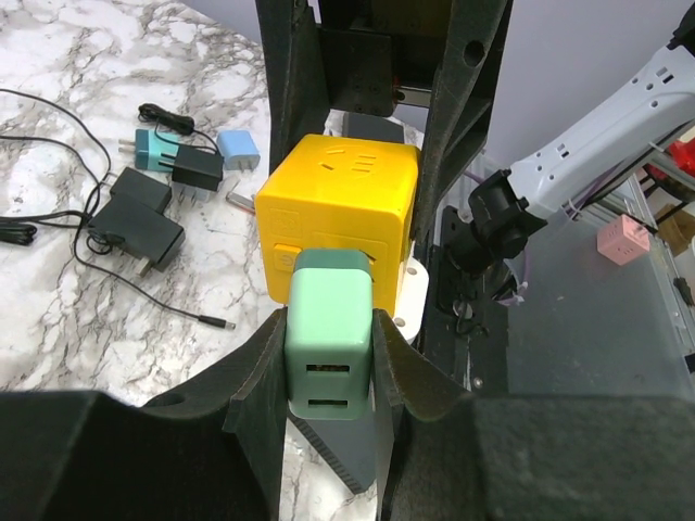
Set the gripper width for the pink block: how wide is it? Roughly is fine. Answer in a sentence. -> The pink block is roughly 91mm across.
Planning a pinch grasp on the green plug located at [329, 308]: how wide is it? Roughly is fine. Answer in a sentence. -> Edge to edge, the green plug located at [329, 308] spans 24mm.
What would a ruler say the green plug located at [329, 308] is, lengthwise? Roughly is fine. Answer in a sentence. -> Based on the photo, the length of the green plug located at [329, 308] is estimated at 55mm.
